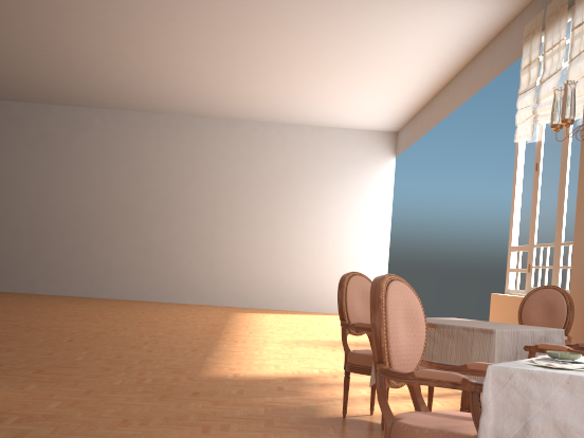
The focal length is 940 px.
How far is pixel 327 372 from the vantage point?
8403mm

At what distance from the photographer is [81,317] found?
44.4 ft

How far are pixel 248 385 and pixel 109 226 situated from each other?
1346cm

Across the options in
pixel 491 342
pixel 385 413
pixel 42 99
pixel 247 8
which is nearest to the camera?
pixel 385 413

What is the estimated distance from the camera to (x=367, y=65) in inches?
555

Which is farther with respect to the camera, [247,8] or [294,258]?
[294,258]

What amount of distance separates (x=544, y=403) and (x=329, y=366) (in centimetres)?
638

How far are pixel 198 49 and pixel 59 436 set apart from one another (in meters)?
9.88

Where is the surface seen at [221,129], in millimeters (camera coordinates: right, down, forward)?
(-1493, -1891, 20279)

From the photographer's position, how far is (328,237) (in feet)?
66.4

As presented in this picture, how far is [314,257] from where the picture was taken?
66.3ft

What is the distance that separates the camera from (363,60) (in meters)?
13.8

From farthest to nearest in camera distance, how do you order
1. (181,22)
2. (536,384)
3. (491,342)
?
(181,22) > (491,342) > (536,384)

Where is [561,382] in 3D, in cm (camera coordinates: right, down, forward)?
(78, 47, 265)

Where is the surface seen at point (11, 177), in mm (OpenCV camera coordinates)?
(-5893, -860, 20073)

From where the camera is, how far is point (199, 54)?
14.3 m

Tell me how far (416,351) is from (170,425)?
222 centimetres

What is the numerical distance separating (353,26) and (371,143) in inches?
333

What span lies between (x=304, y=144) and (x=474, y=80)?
25.3ft

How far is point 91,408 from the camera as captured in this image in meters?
5.61

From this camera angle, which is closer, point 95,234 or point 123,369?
point 123,369

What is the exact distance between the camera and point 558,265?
27.1 feet

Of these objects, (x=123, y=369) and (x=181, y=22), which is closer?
(x=123, y=369)
